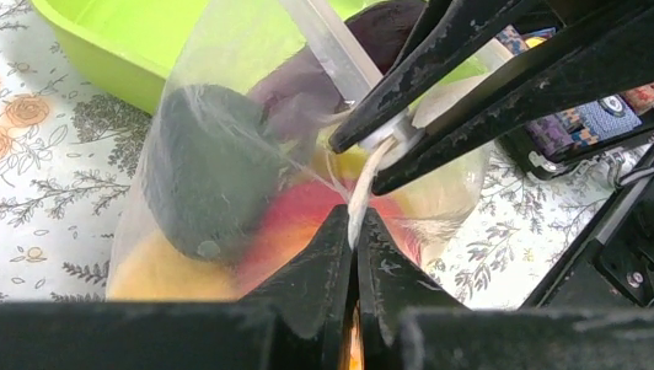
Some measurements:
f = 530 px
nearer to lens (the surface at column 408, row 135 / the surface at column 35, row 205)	surface at column 408, row 135
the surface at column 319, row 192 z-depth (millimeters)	150
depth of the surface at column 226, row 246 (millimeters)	176
